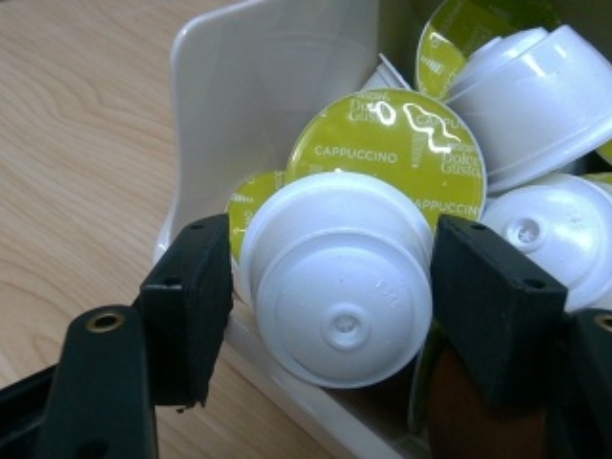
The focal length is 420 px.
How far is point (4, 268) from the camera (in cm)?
17.3
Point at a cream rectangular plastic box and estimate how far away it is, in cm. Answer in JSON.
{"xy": [272, 56], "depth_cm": 11.8}
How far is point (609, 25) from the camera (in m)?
0.127
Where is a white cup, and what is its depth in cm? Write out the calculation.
Position in the image: (337, 243)
Endpoints: (335, 173), (335, 387)
Size in the image = 387 − 173 = 214 px
Physical size ≈ 4.5 cm
Distance from the camera = focal length × physical size / size in the image = 420 × 4.5 / 214 = 8.8 cm
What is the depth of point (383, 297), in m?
0.083
